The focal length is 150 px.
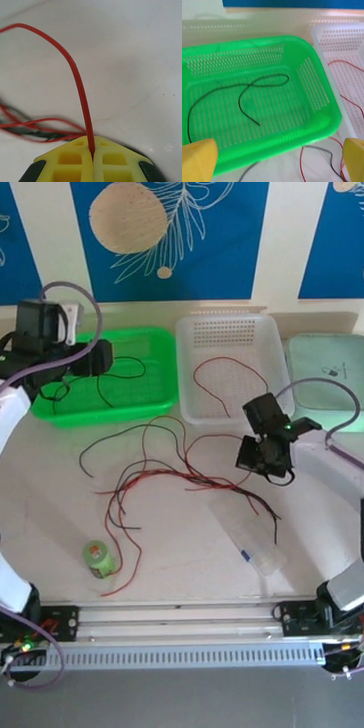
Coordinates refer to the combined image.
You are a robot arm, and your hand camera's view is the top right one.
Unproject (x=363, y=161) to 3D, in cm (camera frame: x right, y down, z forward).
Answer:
(4.5, 3.5, 7.2)

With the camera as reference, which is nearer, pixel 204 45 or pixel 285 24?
pixel 204 45

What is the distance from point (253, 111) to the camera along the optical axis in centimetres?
38.7

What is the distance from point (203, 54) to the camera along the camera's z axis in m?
0.340

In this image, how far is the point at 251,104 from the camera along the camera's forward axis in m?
0.393

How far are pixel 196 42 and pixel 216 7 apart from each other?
5.26 inches

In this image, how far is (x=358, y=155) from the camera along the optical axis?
76 mm

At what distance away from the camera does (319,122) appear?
0.362 meters

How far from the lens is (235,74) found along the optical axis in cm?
41.4

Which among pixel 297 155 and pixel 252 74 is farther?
pixel 252 74

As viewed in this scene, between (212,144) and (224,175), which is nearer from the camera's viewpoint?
(212,144)

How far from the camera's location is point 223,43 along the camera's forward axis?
1.134 feet

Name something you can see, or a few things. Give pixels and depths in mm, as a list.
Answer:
- green basket (333, 114): 319 mm

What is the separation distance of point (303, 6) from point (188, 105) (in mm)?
386

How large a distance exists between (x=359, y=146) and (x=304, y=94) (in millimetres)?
344

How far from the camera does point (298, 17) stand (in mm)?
420

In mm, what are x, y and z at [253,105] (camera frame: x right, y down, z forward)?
(-51, 37, 393)

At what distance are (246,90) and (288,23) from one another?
0.228 metres
